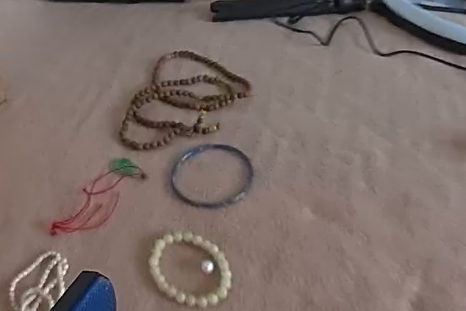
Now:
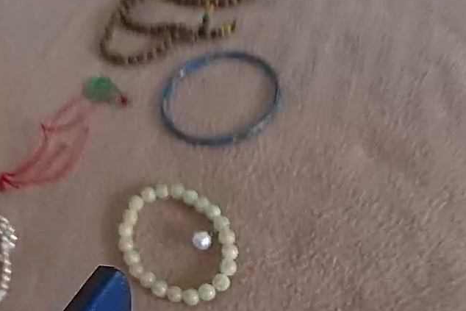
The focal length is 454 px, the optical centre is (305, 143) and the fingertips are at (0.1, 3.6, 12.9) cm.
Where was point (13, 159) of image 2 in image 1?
[61, 212]
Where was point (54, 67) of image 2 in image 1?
[84, 147]
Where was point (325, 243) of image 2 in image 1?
[287, 268]
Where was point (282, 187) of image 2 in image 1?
[258, 233]
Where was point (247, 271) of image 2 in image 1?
[237, 285]
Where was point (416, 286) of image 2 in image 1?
[347, 293]
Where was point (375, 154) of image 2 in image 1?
[318, 212]
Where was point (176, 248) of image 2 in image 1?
[189, 271]
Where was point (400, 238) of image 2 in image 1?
[336, 264]
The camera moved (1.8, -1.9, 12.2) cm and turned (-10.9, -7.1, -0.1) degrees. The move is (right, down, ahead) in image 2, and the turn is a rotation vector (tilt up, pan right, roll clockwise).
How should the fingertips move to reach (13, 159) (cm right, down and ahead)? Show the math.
In image 1: (61, 212)
Lens distortion: too large to triangulate
Estimated depth: about 23.3 cm
Right of the camera: about -17.6 cm
Down from the camera: about 1.0 cm
From the fingertips = (right, down, depth) - fingertips = (-17.6, 1.0, 23.3) - (0.1, 3.6, 12.9) = (-17.7, -2.6, 10.4) cm
Between the fingers? no
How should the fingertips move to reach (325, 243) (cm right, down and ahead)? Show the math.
In image 1: (287, 268)
Lens distortion: small
Corrected for the turn = (287, 268) rotated by (10.9, 7.1, 0.1) degrees = (343, 179)
Parallax in y = 179 - 243 = -64 px
Pixels from centre = 179 - 143 = 36 px
Depth = (focal length * move down - pixels from centre * move ahead) / parallax = (454 * (-1.9) - 36 * 12.2) / (-64) = (-862.6 - 439.2) / (-64) = -1301.8 / (-64) = 20.3 cm
Right of the camera = (x - centre x) * depth / focal length = (325 - 305) * 20.3 / 454 = 0.9 cm
Down from the camera = (y - centre y) * depth / focal length = (243 - 143) * 20.3 / 454 = 4.5 cm
From the fingertips = (right, down, depth) - fingertips = (0.9, 4.5, 20.3) - (0.1, 3.6, 12.9) = (0.8, 0.9, 7.4) cm
Between the fingers? no
